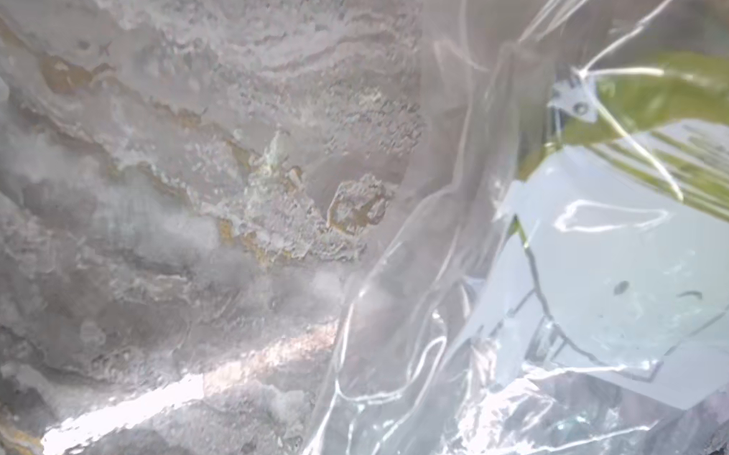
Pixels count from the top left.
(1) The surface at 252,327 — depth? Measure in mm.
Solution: 138 mm.
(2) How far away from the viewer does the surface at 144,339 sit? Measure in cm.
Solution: 11.9 cm.
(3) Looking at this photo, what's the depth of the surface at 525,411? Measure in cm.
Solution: 21.9 cm.
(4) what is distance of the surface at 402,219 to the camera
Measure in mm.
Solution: 165 mm.
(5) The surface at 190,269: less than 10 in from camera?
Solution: Yes.
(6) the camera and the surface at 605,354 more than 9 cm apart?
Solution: Yes.
